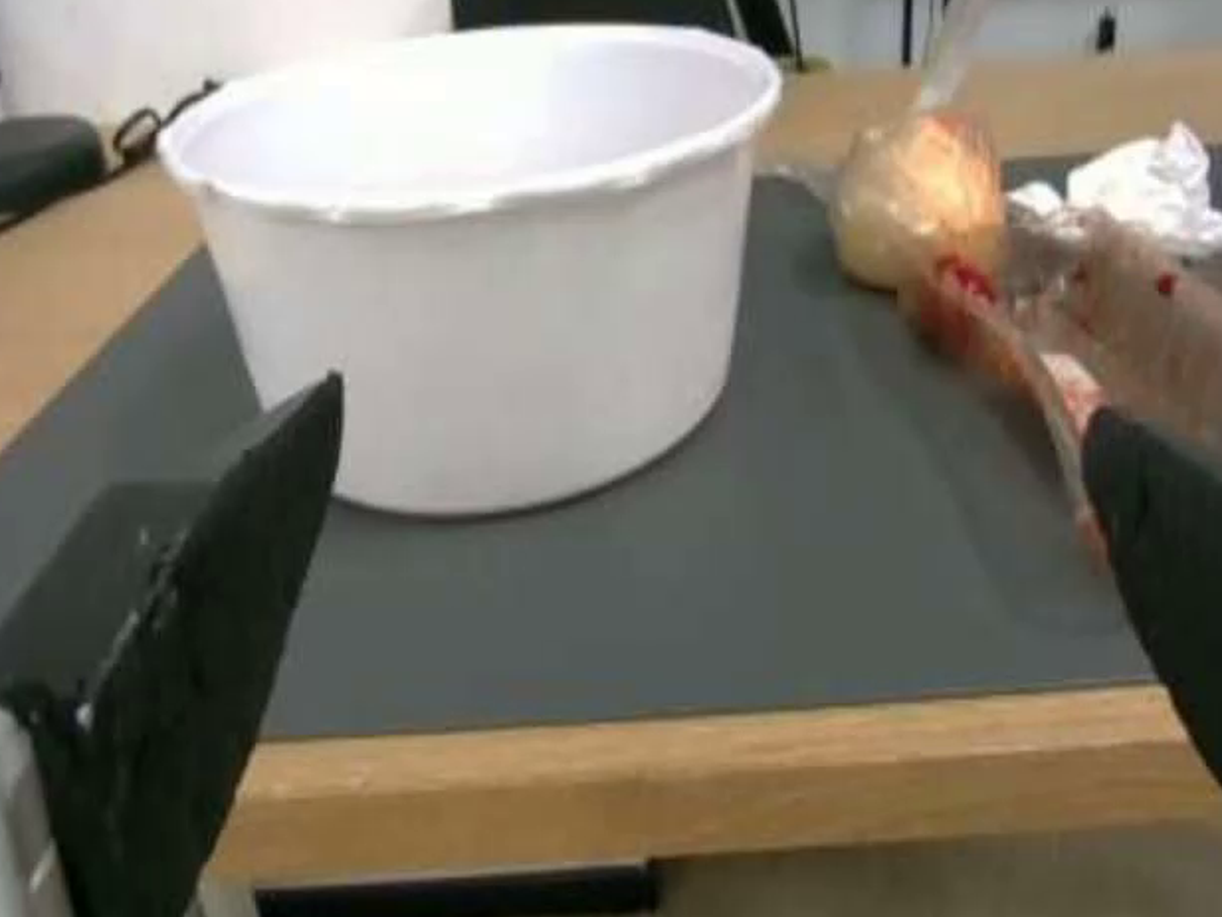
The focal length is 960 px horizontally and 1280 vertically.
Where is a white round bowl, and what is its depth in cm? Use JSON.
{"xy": [488, 222], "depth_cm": 28.2}
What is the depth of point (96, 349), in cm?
46.6
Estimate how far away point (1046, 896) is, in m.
1.165
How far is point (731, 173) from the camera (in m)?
0.330
